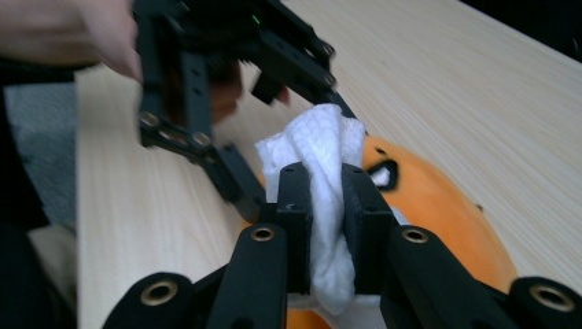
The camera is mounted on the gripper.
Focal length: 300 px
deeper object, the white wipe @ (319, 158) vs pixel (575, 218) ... pixel (575, 218)
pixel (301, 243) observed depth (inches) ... 2.9
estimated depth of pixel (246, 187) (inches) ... 4.9
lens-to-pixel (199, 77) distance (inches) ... 5.5
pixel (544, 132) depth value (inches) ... 11.8
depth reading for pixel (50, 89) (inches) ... 52.3
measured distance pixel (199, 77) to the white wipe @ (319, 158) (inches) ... 3.0
